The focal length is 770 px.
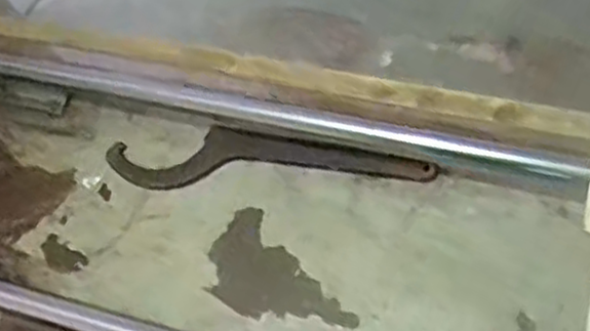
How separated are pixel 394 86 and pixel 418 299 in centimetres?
20.8

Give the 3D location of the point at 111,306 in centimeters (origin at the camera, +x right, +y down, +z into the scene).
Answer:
(-17.5, 13.5, 72.8)

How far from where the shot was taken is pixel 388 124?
0.750 metres

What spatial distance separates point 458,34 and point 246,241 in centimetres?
99.5

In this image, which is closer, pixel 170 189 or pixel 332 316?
pixel 332 316

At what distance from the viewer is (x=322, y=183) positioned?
0.734m

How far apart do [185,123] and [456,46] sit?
870 millimetres

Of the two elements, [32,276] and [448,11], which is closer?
[32,276]

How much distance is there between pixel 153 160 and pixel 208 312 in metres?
0.165

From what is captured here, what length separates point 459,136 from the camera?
0.729 meters

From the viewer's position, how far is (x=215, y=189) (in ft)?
2.481

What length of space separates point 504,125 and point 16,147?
488 millimetres

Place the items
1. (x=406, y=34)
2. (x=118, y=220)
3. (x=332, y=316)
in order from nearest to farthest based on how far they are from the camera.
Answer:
(x=332, y=316) < (x=118, y=220) < (x=406, y=34)

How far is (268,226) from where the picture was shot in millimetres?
732

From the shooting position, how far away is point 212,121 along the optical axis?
76.9 centimetres

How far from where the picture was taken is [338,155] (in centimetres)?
74.2

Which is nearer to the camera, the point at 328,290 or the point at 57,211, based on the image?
the point at 328,290

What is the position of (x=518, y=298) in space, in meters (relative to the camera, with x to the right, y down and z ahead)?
(0.191, 0.114, 0.667)

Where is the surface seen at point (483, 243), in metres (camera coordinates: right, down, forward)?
(0.167, 0.069, 0.689)

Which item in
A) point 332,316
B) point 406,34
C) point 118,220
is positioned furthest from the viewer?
point 406,34

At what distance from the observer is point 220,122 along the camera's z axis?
2.521 feet

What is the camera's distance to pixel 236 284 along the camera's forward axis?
28.44 inches

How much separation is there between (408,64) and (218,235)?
0.911 m
